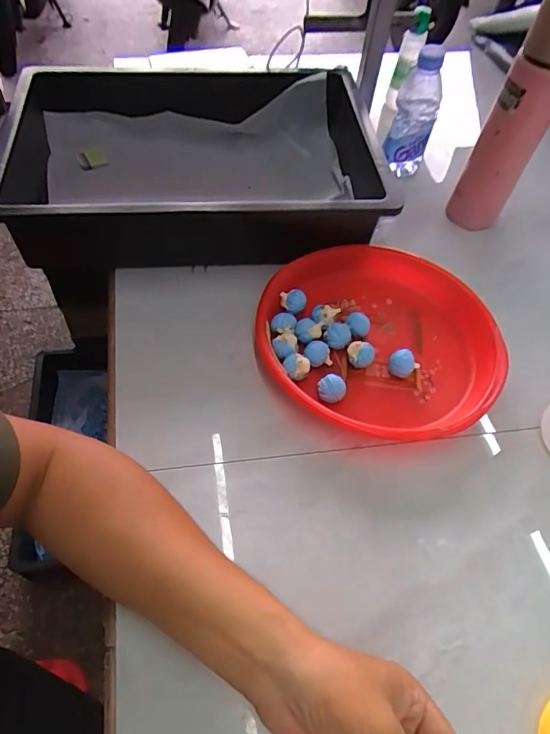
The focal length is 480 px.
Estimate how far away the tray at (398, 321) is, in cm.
51.9
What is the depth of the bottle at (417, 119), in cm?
64.5
